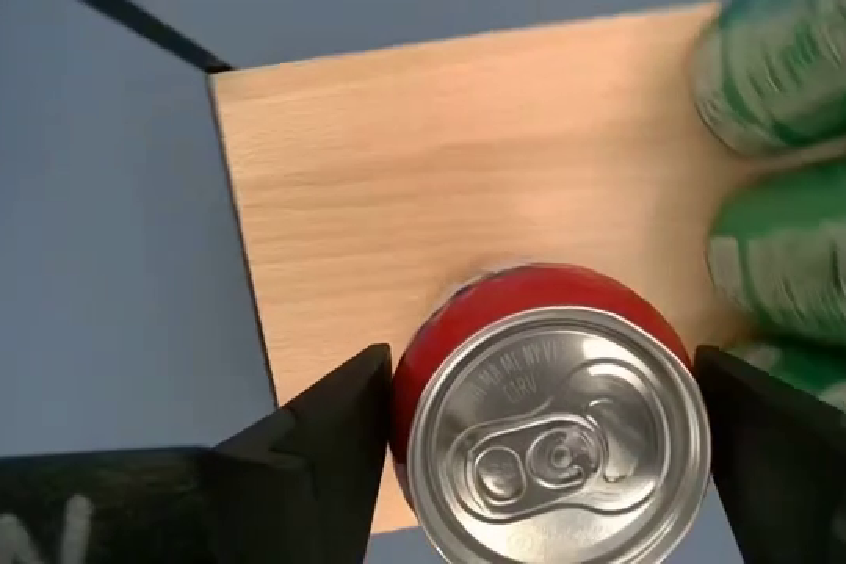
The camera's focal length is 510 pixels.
Is the green can at column 818, row 69 still farther away than 27 millimeters along the line the tool tip is pointing?
Yes
The placed can at column 550, row 428 is how far from the camera? Reply in plain English.
The depth of the placed can at column 550, row 428 is 86 millimeters.
To line the hand up with the green can at column 818, row 69, how far left or right, and how far up or down? Reply in plain English.
Aligning the claw with the green can at column 818, row 69 in the end effector's frame takes 75 millimeters right and 62 millimeters up.
